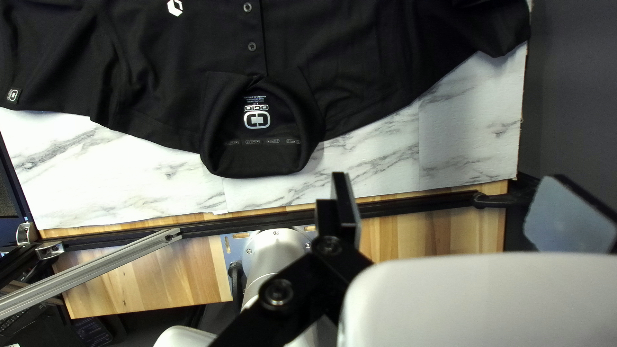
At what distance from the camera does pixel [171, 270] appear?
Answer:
~574 mm
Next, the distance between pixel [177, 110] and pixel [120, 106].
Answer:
~78 mm
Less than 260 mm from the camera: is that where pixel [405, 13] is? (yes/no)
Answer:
No
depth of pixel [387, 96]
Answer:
~492 mm
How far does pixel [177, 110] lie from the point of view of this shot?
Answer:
~483 mm
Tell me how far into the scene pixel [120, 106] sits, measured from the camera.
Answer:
~478 mm
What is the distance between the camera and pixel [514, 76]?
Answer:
~489 mm
